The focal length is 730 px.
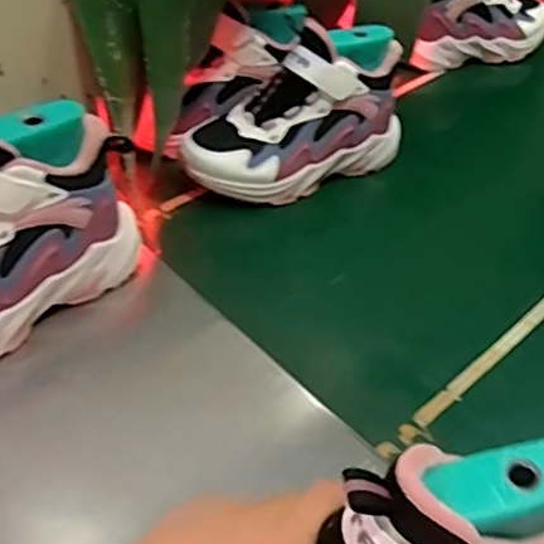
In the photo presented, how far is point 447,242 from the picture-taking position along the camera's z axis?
0.872 m

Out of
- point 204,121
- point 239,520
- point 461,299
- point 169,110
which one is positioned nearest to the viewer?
point 239,520

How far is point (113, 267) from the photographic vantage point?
551 millimetres

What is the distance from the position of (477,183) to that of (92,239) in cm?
64.6

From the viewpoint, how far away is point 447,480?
0.287m

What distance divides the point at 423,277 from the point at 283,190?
0.237m

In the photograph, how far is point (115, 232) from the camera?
0.548 meters

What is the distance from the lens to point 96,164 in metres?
0.516

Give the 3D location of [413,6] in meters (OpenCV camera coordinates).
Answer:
(0.152, -0.282, 0.774)

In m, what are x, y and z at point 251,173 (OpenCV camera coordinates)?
(-0.018, -0.090, 0.667)

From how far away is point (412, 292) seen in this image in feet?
2.685

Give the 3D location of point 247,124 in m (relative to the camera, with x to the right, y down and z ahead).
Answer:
(-0.022, -0.137, 0.679)

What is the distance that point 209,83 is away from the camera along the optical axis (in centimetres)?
72.3

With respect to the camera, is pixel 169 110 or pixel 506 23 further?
pixel 506 23

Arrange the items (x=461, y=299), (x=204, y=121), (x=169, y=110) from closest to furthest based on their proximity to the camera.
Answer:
(x=169, y=110) → (x=204, y=121) → (x=461, y=299)

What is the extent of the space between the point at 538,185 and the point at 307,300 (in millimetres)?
582

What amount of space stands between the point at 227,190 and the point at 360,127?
0.147 m

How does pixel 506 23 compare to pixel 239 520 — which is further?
pixel 506 23

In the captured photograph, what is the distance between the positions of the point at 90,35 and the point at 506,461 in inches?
16.18

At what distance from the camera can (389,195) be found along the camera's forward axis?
0.844 meters

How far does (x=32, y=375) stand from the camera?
0.538m

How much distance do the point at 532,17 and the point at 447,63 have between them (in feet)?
0.458

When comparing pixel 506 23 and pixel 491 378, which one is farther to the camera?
pixel 506 23
